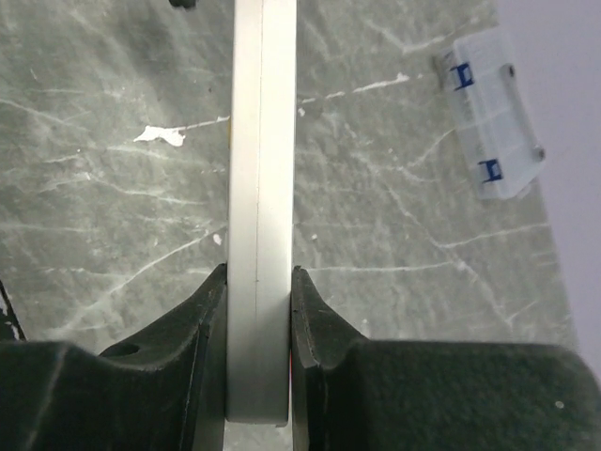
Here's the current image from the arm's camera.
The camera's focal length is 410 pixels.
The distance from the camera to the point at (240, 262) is 117 millimetres.
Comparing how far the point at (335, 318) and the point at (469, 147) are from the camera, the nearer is the point at (335, 318).
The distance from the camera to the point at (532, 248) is 635 millimetres.
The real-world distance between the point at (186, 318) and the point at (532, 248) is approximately 661 millimetres.
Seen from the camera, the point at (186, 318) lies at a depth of 92 millimetres.
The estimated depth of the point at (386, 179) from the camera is 429 millimetres.
